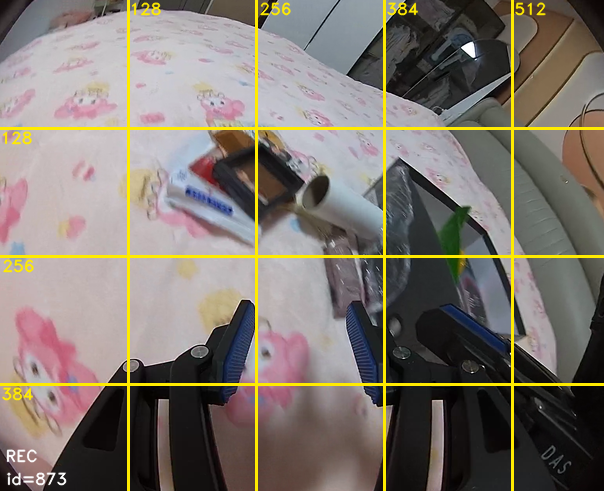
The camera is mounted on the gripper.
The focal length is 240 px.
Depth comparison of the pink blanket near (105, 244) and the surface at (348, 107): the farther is the surface at (348, 107).
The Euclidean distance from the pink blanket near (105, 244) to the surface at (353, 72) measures 81 in.
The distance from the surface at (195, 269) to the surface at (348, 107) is 27 in.
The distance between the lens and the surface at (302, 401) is 6 in.
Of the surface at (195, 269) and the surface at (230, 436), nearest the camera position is the surface at (230, 436).
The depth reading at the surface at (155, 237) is 7 in.
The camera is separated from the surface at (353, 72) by 61 in.
